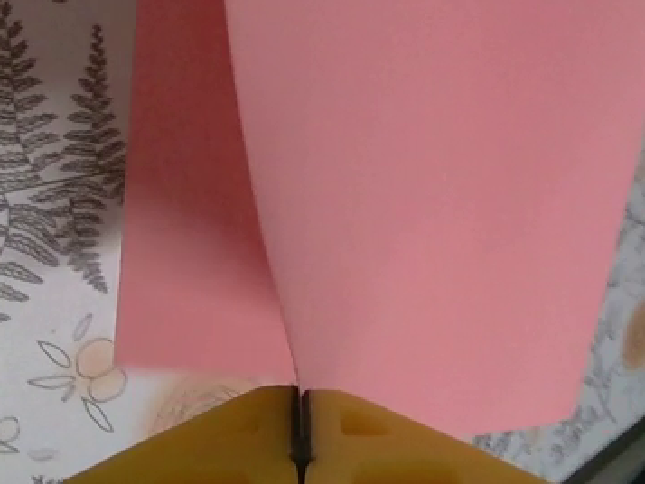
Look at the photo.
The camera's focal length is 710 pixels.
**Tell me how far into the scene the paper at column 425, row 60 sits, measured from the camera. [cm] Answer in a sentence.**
From the lens, the paper at column 425, row 60 is about 10.6 centimeters away.

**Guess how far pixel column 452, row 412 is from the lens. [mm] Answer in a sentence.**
The camera sees pixel column 452, row 412 at a depth of 139 millimeters.

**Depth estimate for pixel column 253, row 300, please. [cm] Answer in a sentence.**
Along the camera's viewing axis, pixel column 253, row 300 is 10.8 centimeters out.

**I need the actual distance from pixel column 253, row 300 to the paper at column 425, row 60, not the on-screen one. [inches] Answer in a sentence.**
Pixel column 253, row 300 and the paper at column 425, row 60 sit about 1.8 inches from each other.

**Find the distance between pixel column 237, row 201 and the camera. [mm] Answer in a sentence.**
Pixel column 237, row 201 sits 100 millimeters from the camera.

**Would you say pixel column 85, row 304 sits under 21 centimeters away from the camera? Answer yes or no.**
yes

